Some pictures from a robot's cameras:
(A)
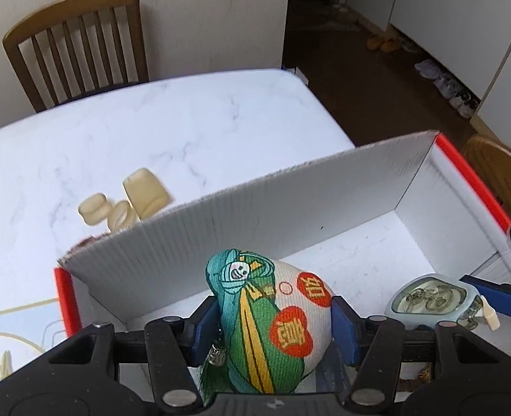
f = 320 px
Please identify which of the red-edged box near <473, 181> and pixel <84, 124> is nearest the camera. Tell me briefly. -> the red-edged box near <473, 181>
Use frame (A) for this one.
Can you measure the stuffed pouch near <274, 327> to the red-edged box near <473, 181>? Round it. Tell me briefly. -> About 18 cm apart.
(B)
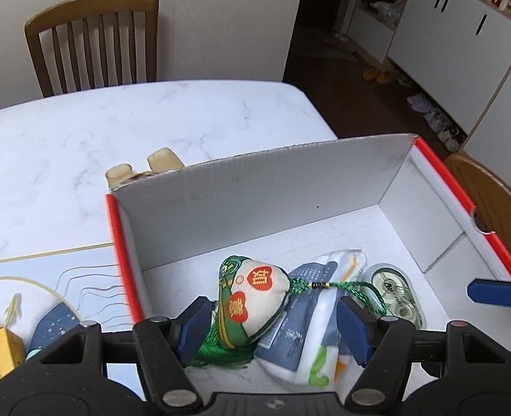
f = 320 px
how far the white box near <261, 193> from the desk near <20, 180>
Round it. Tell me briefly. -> approx 31 cm
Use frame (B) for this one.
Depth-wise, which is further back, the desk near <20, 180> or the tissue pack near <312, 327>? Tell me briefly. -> The desk is further away.
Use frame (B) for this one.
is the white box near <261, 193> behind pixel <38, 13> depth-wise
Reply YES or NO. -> NO
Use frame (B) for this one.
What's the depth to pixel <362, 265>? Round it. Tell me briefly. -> 23 cm or so.
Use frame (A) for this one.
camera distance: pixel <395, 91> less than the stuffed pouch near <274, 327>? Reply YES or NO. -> NO
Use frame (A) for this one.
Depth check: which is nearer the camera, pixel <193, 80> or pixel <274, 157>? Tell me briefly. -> pixel <274, 157>
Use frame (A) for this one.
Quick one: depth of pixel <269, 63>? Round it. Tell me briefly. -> 123 cm from the camera.
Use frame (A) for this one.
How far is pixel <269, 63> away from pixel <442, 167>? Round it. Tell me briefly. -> Close to 116 cm.
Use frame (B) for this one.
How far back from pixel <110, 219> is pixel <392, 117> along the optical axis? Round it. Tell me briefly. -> Approximately 176 cm.
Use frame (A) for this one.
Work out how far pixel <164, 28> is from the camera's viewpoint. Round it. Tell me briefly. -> Roughly 96 cm.
